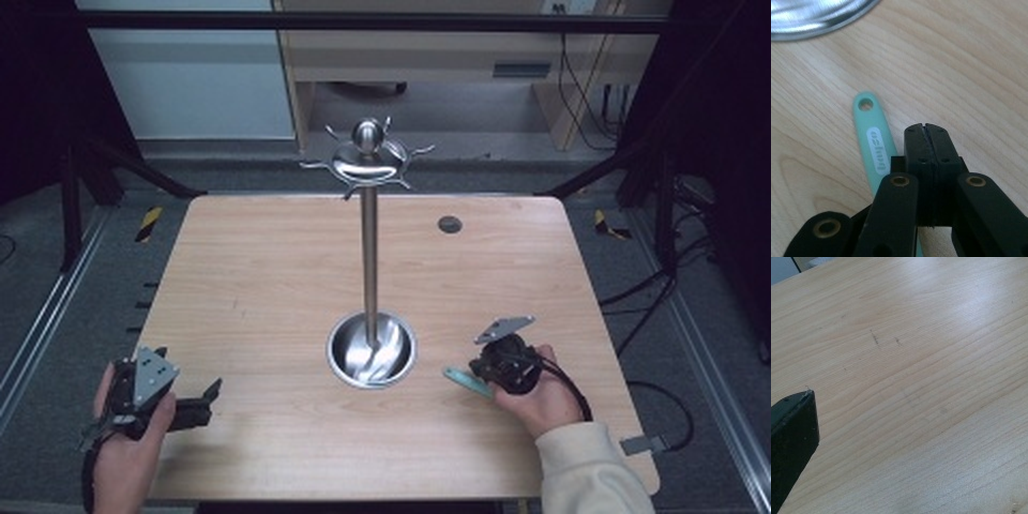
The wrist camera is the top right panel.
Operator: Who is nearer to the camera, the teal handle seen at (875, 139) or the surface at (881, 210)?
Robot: surface at (881, 210)
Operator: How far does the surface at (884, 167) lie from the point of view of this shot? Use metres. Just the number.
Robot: 0.112
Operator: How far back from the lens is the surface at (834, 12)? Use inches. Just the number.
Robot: 5.8
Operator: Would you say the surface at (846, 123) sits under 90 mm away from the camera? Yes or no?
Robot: No.
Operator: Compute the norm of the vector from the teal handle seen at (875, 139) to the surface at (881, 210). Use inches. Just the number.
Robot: 2.5
